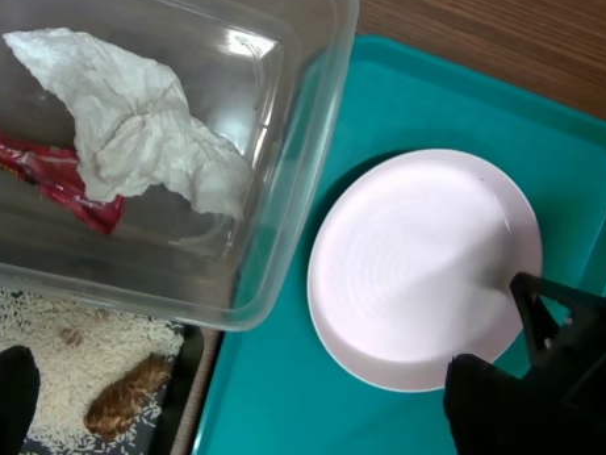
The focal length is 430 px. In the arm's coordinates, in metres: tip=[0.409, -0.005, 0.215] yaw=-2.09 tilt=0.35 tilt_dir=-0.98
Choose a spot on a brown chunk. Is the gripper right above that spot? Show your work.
Brown chunk: at (117, 404)
Where the gripper would land: (193, 223)
Gap right in the picture ≈ -0.056 m
Gap up in the picture ≈ -0.128 m
Picture right, in the arm's axes = (cos(yaw), sin(yaw)) = (cos(-2.09), sin(-2.09)) = (-0.496, -0.868)
Picture up, in the arm's axes = (-sin(yaw), cos(yaw)) = (0.868, -0.496)
Move = gap right · picture right + gap up · picture up = -0.056 · (-0.496, -0.868) + (-0.128) · (0.868, -0.496) = (-0.083, 0.112) m
Target = tip + move = (0.409, -0.005) + (-0.083, 0.112) = (0.326, 0.107) m
Length of the move = √((-0.083)² + 0.112²) = 0.139 m
Lined up (within 0.02 m)? 0.139 ≥ 0.02, so no
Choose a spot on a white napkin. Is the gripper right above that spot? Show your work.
White napkin: at (146, 146)
Where the gripper would land: (193, 223)
Gap right in the picture ≈ -0.031 m
Gap up in the picture ≈ 0.054 m
Picture right, in the arm's axes = (cos(yaw), sin(yaw)) = (cos(-2.09), sin(-2.09)) = (-0.496, -0.868)
Picture up, in the arm's axes = (-sin(yaw), cos(yaw)) = (0.868, -0.496)
Move = gap right · picture right + gap up · picture up = -0.031 · (-0.496, -0.868) + 0.054 · (0.868, -0.496) = (0.062, 0.000) m
Target = tip + move = (0.409, -0.005) + (0.062, 0.000) = (0.471, -0.005) m
Length of the move = √(0.062² + 0.000²) = 0.062 m
Lined up (within 0.02 m)? 0.062 ≥ 0.02, so no
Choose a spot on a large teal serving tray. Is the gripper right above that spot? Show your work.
Large teal serving tray: at (289, 407)
Where the gripper would land: (193, 223)
Gap right in the picture ≈ 0.077 m
Gap up in the picture ≈ -0.152 m
Picture right, in the arm's axes = (cos(yaw), sin(yaw)) = (cos(-2.09), sin(-2.09)) = (-0.496, -0.868)
Picture up, in the arm's axes = (-sin(yaw), cos(yaw)) = (0.868, -0.496)
Move = gap right · picture right + gap up · picture up = 0.077 · (-0.496, -0.868) + (-0.152) · (0.868, -0.496) = (-0.170, 0.009) m
Target = tip + move = (0.409, -0.005) + (-0.170, 0.009) = (0.239, 0.004) m
Length of the move = √((-0.170)² + 0.009²) = 0.170 m
Lined up (within 0.02 m)? 0.170 ≥ 0.02, so no
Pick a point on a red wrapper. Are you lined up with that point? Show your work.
Red wrapper: at (41, 165)
Where the gripper would land: (193, 223)
Gap right in the picture ≈ -0.092 m
Gap up in the picture ≈ 0.042 m
Picture right, in the arm's axes = (cos(yaw), sin(yaw)) = (cos(-2.09), sin(-2.09)) = (-0.496, -0.868)
Picture up, in the arm's axes = (-sin(yaw), cos(yaw)) = (0.868, -0.496)
Move = gap right · picture right + gap up · picture up = -0.092 · (-0.496, -0.868) + 0.042 · (0.868, -0.496) = (0.082, 0.059) m
Target = tip + move = (0.409, -0.005) + (0.082, 0.059) = (0.491, 0.054) m
Length of the move = √(0.082² + 0.059²) = 0.101 m
Lined up (within 0.02 m)? 0.101 ≥ 0.02, so no
